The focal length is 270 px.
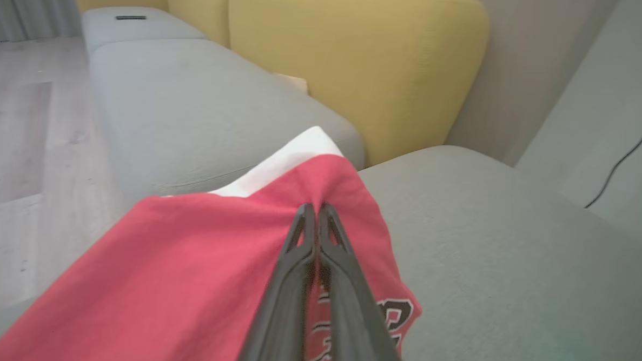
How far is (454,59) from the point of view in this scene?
0.658 meters

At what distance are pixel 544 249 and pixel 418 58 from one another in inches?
18.32

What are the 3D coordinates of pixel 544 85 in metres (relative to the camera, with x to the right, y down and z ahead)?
(0.581, -0.248, 0.684)

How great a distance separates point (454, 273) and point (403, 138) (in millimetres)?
482

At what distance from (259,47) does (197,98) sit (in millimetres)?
595

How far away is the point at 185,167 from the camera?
0.484 m

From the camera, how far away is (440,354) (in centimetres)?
24.2

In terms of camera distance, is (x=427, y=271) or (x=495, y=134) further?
(x=495, y=134)

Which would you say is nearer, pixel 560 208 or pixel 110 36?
pixel 560 208

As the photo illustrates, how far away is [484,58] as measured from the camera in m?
0.766

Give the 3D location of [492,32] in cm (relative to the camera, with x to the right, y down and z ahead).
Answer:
(47.6, -41.3, 73.8)

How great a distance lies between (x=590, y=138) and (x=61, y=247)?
1609 millimetres

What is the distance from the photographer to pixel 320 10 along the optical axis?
0.808m

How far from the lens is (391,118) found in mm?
712

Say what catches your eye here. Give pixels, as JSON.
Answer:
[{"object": "red cloth", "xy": [195, 264]}, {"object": "black cable", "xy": [610, 176]}]

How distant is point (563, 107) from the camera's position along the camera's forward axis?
0.855 meters

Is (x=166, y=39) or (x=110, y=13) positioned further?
(x=110, y=13)

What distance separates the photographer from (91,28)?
133.2cm
